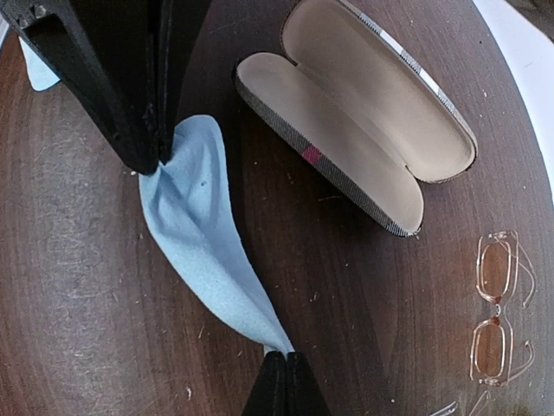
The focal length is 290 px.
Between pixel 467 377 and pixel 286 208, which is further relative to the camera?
pixel 467 377

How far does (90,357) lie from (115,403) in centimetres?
3.0

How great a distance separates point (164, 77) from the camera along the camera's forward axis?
70 mm

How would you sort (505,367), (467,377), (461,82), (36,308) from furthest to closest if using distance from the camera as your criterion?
(461,82) → (505,367) → (467,377) → (36,308)

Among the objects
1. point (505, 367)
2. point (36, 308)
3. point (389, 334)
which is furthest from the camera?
point (505, 367)

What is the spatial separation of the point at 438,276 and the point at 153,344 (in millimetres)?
215

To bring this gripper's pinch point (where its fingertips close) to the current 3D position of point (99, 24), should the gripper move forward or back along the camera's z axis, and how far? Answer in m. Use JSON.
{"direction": "back", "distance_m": 0.050}

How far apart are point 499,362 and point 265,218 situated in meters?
0.306

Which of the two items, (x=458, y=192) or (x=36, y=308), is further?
(x=458, y=192)

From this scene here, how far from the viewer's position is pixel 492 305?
9.38 inches

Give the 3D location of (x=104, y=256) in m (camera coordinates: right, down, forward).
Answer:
(-0.096, 0.028, 0.138)

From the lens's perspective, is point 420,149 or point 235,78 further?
point 420,149

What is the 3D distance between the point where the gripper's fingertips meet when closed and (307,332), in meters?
0.082

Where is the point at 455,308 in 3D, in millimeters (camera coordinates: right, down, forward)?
(154, 90, 216)

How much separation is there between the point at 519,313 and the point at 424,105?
293mm

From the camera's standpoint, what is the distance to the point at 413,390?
0.187 meters

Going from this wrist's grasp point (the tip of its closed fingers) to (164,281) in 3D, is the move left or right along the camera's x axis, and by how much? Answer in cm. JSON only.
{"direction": "left", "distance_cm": 6.5}

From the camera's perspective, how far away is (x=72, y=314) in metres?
0.125

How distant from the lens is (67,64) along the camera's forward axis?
6.6cm

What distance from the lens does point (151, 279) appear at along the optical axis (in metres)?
0.145

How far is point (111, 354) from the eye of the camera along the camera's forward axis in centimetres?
12.8

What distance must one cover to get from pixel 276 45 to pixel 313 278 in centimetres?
17.3

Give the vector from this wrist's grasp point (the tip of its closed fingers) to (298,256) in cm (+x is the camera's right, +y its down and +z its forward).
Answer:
(0.9, -2.4, 8.5)

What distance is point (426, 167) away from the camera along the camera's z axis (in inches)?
7.88

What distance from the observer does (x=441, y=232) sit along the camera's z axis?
0.225m

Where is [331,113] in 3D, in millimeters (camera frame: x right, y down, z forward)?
(33, -60, 180)

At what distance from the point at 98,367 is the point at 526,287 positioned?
1.437 feet
